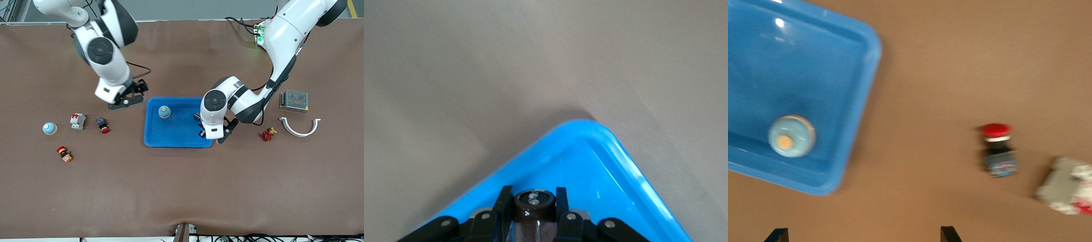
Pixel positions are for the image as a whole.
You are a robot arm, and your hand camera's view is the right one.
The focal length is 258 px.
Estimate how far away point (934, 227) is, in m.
0.449
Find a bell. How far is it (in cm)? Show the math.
Position in the image: (791, 136)
Endpoints: (768, 136), (815, 136)
Size in pixels = 815 − 768 = 47 px
True size ≈ 6.7 cm
Depth = focal length × true size / size in pixels = 258 × 6.7 / 47 = 36.8 cm
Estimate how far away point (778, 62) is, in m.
0.378
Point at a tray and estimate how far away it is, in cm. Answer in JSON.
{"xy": [741, 58], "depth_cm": 37.7}
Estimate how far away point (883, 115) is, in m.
0.398
